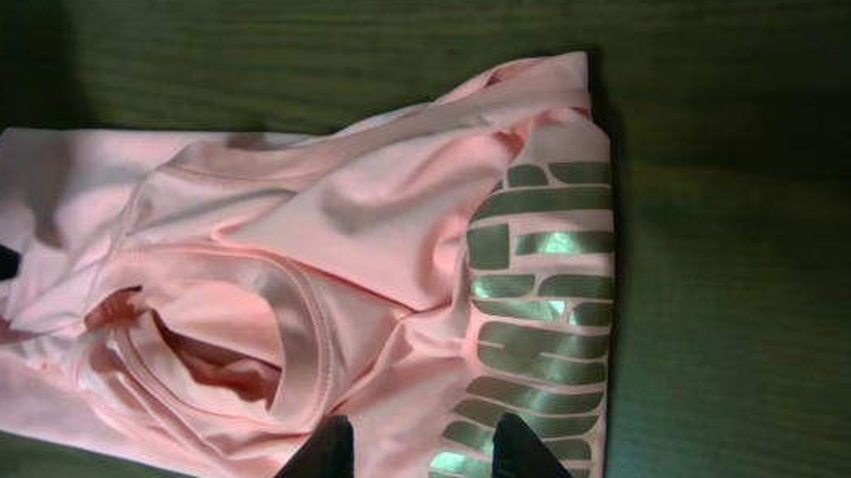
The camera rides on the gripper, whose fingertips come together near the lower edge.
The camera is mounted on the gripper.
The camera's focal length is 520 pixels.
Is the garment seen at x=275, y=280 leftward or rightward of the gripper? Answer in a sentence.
Relative to the gripper, the garment seen at x=275, y=280 is on the left.
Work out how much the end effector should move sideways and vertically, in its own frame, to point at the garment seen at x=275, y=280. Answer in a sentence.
It's 6.5 cm left and 2.9 cm down in the gripper's frame.
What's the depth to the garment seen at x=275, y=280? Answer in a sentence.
The range from the camera to the garment seen at x=275, y=280 is 22.6 cm.
